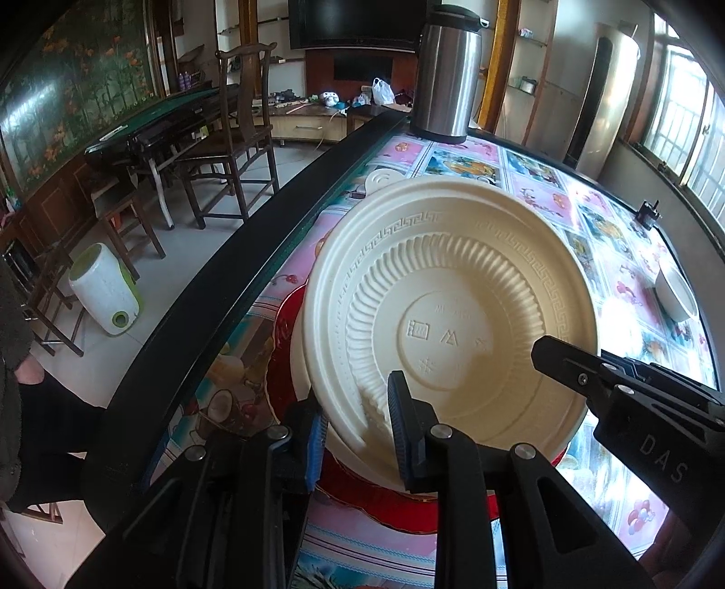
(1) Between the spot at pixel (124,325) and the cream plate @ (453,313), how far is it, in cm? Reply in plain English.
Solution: As the crow flies, the cream plate @ (453,313) to the spot at pixel (124,325) is 148.8cm.
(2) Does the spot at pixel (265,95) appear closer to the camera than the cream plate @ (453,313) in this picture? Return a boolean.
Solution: false
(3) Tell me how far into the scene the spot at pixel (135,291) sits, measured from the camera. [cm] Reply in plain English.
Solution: The camera sees the spot at pixel (135,291) at a depth of 107.6cm.
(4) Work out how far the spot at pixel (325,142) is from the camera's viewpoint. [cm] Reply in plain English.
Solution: The distance from the camera to the spot at pixel (325,142) is 204.7cm.
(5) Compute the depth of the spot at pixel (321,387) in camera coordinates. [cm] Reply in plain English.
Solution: The camera sees the spot at pixel (321,387) at a depth of 9.1cm.
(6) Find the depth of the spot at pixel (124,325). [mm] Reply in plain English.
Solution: The spot at pixel (124,325) has a depth from the camera of 1009mm.
